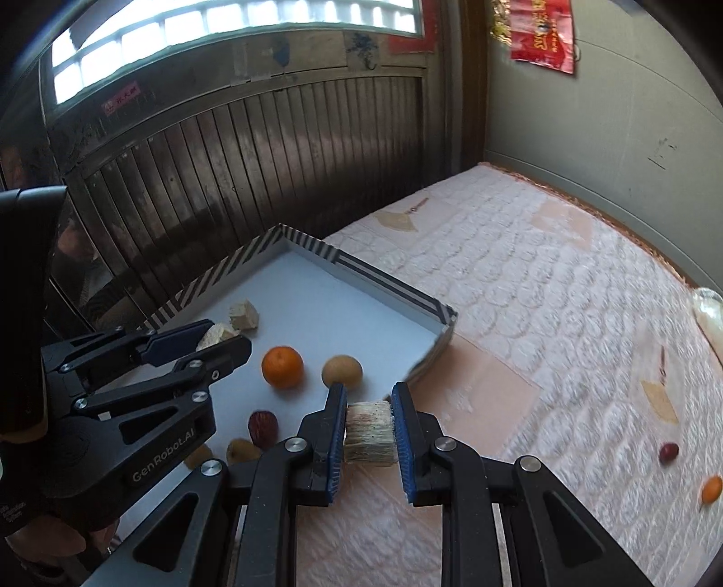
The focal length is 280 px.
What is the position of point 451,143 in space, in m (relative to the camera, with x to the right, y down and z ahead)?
(0.220, -0.444, 0.569)

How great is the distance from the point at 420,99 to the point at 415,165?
0.526 feet

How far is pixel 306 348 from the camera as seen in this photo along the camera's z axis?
0.228 meters

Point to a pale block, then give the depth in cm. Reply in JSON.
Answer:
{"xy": [369, 434], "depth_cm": 10.5}

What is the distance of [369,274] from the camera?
0.241m

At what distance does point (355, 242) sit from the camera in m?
0.320

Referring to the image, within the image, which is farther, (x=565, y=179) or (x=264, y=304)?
(x=565, y=179)

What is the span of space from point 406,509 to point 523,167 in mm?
777

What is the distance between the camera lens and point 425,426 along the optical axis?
8.8 centimetres

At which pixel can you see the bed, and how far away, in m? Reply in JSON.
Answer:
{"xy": [542, 289], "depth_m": 0.251}

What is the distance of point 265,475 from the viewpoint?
0.206ft

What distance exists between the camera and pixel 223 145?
0.267m

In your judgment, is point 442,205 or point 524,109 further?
point 524,109

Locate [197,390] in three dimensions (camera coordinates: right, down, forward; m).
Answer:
(-0.069, 0.029, 0.099)

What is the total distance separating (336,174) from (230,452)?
435 millimetres

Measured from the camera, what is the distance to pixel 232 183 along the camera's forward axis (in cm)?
30.9

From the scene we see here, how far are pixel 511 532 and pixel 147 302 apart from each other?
1.352ft

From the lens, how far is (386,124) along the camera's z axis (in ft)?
1.402

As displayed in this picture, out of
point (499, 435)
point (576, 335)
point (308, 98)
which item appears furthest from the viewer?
point (308, 98)
